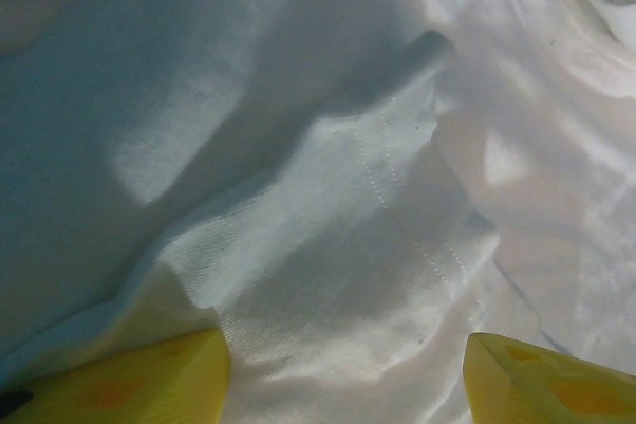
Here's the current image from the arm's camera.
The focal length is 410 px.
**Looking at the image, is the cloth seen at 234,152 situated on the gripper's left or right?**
left

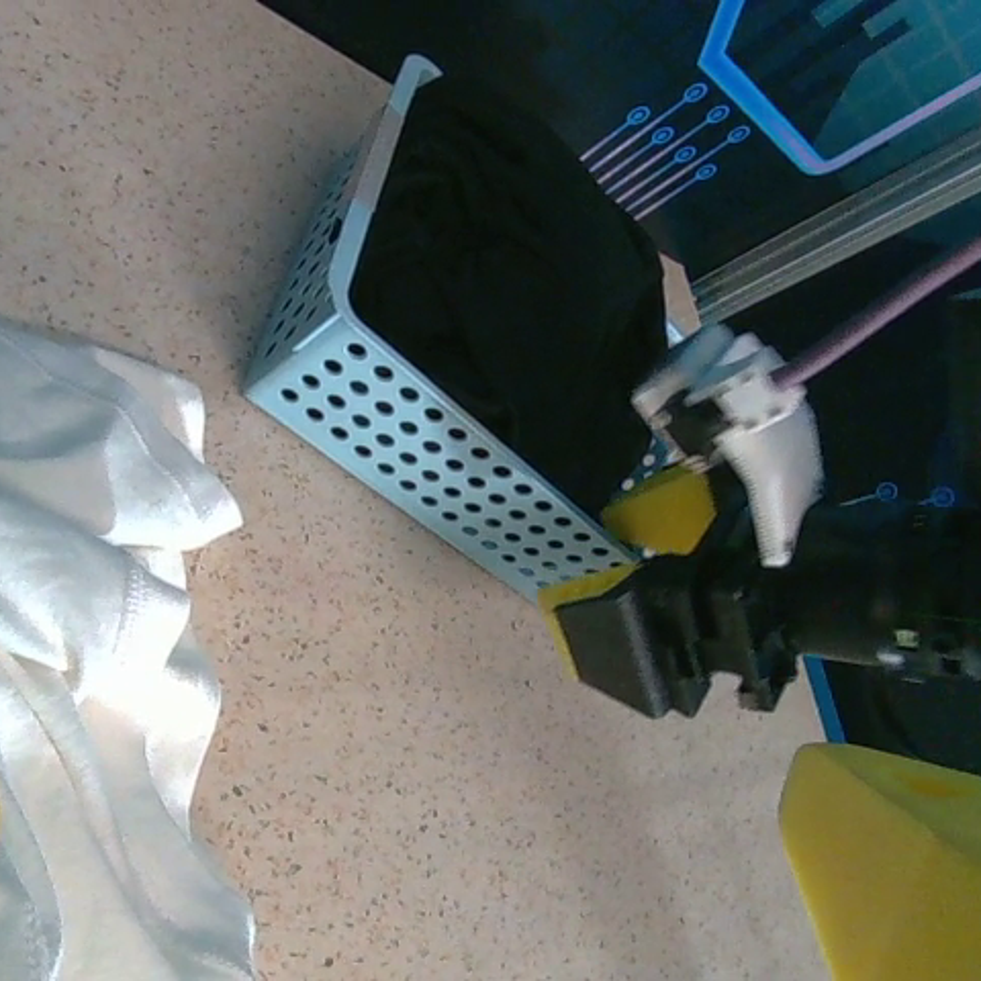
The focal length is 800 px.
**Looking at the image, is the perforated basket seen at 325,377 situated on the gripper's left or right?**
left

